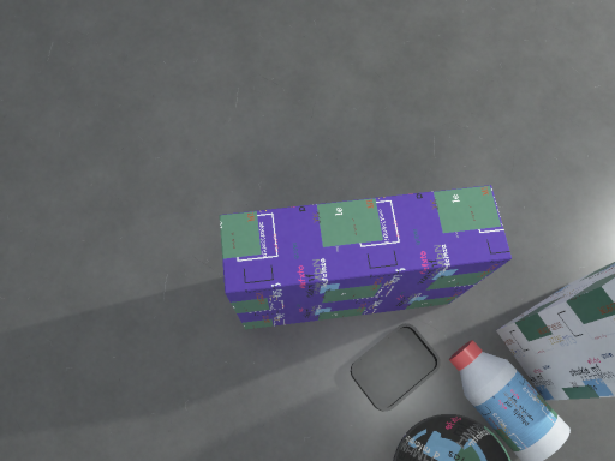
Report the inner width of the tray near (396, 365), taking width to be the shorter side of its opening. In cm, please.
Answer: 5.1
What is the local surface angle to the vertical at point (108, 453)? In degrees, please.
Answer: 90
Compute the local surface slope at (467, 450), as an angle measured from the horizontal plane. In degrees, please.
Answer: 45
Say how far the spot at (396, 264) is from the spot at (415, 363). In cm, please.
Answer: 17.7
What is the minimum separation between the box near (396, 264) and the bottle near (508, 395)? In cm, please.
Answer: 4.2
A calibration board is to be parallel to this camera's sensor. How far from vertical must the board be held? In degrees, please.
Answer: 70
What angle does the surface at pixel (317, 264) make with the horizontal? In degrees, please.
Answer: 0
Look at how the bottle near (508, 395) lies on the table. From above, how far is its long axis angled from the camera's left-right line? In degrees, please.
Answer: 51
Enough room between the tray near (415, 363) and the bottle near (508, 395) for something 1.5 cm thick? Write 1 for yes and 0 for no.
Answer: 0
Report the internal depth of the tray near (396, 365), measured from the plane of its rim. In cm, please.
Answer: 0.8
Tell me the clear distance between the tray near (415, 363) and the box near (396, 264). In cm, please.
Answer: 1.6
